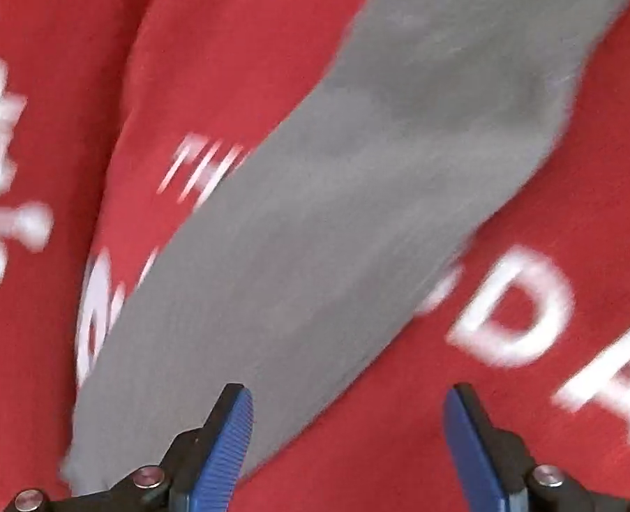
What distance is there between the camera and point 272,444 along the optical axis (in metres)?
0.159

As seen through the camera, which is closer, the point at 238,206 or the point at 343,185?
the point at 343,185

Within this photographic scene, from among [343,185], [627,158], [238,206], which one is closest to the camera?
[627,158]

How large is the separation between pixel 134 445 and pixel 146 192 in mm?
156

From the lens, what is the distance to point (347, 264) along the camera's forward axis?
0.148m

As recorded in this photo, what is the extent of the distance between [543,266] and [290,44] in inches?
5.66

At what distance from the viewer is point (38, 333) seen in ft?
1.023

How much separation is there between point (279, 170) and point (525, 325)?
0.111m

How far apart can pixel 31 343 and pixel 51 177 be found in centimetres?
14.4

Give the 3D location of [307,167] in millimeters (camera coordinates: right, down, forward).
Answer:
(-3, -35, 165)

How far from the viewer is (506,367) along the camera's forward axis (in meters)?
0.119

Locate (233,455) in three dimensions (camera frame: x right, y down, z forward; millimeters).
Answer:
(-21, 49, 97)

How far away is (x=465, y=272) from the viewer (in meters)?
0.131

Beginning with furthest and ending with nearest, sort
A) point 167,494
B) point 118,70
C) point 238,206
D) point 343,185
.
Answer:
point 118,70, point 238,206, point 343,185, point 167,494

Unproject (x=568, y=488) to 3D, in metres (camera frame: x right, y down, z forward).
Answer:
(0.048, 0.044, 0.062)

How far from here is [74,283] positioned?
329mm

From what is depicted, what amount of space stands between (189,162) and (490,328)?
0.560 feet

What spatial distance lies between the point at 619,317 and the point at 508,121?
0.228ft

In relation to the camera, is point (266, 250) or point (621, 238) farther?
point (266, 250)

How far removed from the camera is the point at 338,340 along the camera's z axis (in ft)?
0.489

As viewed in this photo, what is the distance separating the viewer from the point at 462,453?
89mm

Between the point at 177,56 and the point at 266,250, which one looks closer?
the point at 266,250

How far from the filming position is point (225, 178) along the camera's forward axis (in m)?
0.197
